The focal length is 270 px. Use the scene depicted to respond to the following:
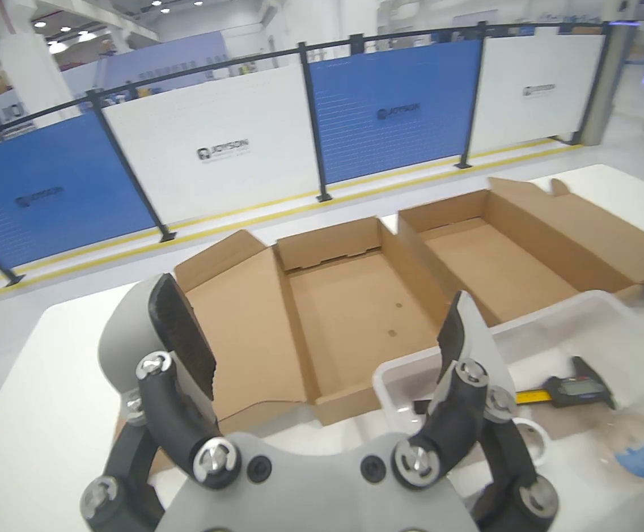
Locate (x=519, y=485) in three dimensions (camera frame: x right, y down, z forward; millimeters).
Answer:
(49, 54, 61)

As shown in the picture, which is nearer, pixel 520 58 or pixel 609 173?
pixel 609 173

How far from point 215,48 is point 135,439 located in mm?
3174

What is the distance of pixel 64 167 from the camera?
1.925 m

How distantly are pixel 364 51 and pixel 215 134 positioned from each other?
132.0cm

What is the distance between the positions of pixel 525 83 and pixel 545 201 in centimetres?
273.9

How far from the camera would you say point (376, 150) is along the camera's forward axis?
8.238ft

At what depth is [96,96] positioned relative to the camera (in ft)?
5.778

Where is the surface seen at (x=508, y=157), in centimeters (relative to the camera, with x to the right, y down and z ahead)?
(183.6, -107.4, 267.1)

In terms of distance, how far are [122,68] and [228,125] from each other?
120.3 cm

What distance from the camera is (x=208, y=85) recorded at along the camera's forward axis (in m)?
1.905

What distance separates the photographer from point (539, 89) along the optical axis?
2.453 metres

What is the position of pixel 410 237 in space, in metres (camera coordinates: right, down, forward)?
(0.167, -0.053, 0.520)

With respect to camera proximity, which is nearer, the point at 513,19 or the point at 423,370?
the point at 423,370

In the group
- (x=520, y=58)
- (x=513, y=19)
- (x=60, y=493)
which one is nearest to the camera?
(x=60, y=493)

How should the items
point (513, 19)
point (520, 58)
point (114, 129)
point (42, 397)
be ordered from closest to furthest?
point (42, 397) → point (114, 129) → point (520, 58) → point (513, 19)

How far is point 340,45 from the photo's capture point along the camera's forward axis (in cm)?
205.4

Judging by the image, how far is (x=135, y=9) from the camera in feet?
8.505

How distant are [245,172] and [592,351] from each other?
7.949 ft

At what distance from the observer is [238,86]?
6.416 ft

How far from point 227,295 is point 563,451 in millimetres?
487

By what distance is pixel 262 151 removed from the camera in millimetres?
2264

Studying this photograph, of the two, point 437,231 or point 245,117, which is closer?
point 437,231
